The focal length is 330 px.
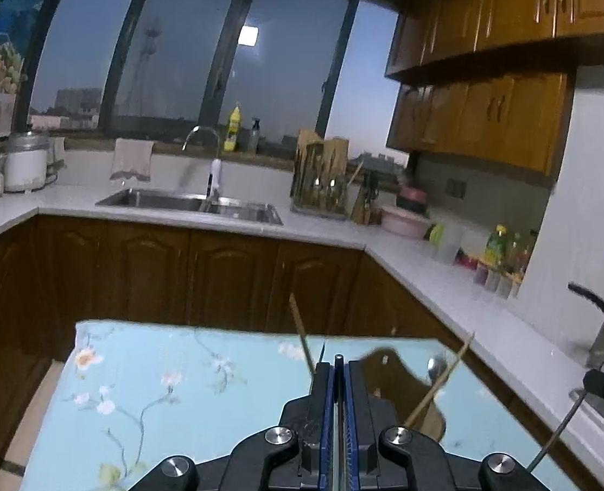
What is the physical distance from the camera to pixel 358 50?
5.964 ft

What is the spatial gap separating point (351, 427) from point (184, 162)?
1.785 meters

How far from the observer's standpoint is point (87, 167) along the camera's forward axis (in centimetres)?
155.3

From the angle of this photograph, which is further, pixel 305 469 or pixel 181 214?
pixel 181 214

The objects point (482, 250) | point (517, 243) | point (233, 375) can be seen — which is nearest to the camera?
point (233, 375)

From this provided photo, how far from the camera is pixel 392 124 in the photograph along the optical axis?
1874 mm

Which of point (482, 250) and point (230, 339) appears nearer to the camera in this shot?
point (230, 339)

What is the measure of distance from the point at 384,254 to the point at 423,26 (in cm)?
123.6

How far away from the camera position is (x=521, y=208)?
1.193 meters

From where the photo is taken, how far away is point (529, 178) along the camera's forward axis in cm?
102.5

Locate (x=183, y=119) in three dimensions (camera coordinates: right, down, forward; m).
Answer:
(-0.689, -0.732, 1.756)

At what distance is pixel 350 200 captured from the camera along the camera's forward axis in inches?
72.87

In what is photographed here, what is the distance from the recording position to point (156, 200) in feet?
5.005

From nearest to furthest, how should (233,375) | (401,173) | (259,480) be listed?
1. (259,480)
2. (233,375)
3. (401,173)

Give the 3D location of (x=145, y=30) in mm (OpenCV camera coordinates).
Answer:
(-960, -1314, 1548)

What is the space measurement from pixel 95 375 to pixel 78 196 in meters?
1.215

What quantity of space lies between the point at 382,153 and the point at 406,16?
2.977 ft

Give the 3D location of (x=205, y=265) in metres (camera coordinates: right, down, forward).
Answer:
(-0.381, 0.074, 1.292)

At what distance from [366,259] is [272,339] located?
0.813 meters

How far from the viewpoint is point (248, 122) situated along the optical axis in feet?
5.889

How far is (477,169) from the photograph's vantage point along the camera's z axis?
145.9cm

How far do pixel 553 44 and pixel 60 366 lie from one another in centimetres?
233.8

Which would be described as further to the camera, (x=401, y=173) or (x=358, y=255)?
(x=401, y=173)
